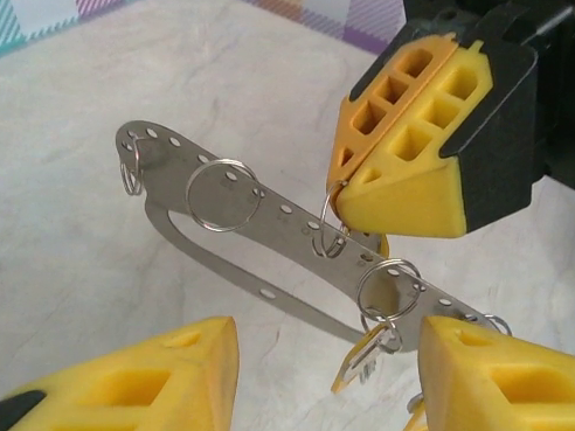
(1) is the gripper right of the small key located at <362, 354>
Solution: No
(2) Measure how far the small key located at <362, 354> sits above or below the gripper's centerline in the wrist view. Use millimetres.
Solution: Down by 46 mm
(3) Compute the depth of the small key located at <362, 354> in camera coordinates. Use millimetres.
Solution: 147 mm
